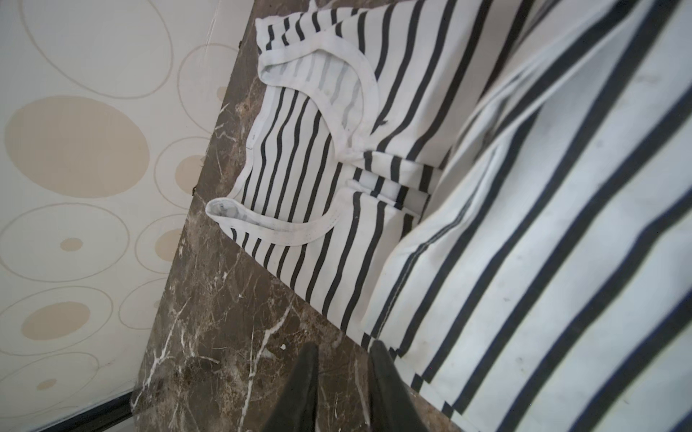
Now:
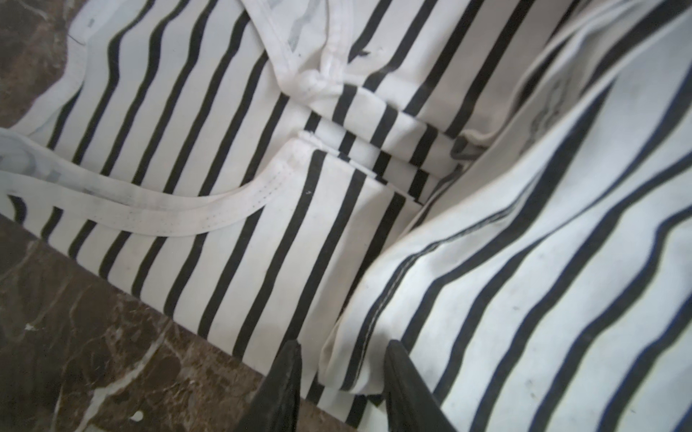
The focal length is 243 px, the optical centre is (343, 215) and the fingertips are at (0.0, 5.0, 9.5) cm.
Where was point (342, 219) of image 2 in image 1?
[377, 233]
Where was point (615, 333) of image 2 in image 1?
[603, 327]
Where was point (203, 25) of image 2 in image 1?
[299, 124]
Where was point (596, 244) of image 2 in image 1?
[568, 248]
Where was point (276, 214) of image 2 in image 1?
[340, 231]
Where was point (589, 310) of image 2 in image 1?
[572, 304]
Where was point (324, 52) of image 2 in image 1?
[357, 130]
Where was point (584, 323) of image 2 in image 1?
[569, 316]
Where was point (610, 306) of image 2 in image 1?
[590, 302]
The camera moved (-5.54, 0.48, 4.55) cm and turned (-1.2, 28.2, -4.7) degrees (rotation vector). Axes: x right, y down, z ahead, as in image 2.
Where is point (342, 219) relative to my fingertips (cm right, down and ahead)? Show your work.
In image 1: (377, 233)
Lens distortion: small
Corrected for the turn = (377, 233) rotated by (1.2, -28.2, 4.7) degrees = (252, 226)
Disparity in x = 252 - 342 = -90 px
Pixels from centre = 252 - 343 = -91 px
Depth = (focal length * move right - pixels from centre * move ahead) / disparity = (243 * (-5.54) - (-91) * 4.55) / (-90) = (-1346.22 - (-414.05)) / (-90) = -932.17 / (-90) = 10.4 cm
Right of the camera = (x - centre x) * depth / focal length = (342 - 343) * 10.4 / 243 = 0.0 cm
Down from the camera = (y - centre y) * depth / focal length = (219 - 215) * 10.4 / 243 = 0.2 cm
From the fingertips = (right, down, depth) - fingertips = (0.0, 0.2, 10.4) - (0.0, 5.0, 9.5) = (0.0, -4.8, 0.9) cm
Is that point where the fingertips would close? no
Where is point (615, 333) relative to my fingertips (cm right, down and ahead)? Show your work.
In image 1: (603, 327)
Lens distortion: small
Corrected for the turn = (603, 327) rotated by (1.2, -28.2, 4.7) degrees = (418, 302)
Disparity in x = 418 - 615 = -197 px
Pixels from centre = 418 - 343 = 75 px
Depth = (focal length * move right - pixels from centre * move ahead) / disparity = (243 * (-5.54) - 75 * 4.55) / (-197) = (-1346.22 - 341.25) / (-197) = -1687.47 / (-197) = 8.6 cm
Right of the camera ≈ 9.7 cm
Down from the camera ≈ 3.9 cm
From the fingertips = (right, down, depth) - fingertips = (9.7, 3.9, 8.6) - (0.0, 5.0, 9.5) = (9.7, -1.1, -0.9) cm
Is that point where the fingertips would close? no
